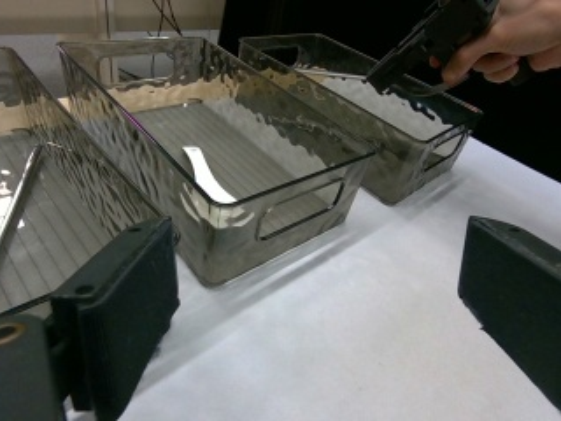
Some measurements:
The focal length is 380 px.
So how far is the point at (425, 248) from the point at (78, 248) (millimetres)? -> 282 mm or so.
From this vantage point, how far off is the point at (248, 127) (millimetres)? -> Its depth is about 415 mm.
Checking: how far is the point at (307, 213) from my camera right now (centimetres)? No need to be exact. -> 34 cm or so.
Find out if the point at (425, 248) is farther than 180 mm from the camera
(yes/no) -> yes
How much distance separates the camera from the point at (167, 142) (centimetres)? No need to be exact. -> 38 cm.
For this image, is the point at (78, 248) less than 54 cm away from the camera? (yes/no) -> yes
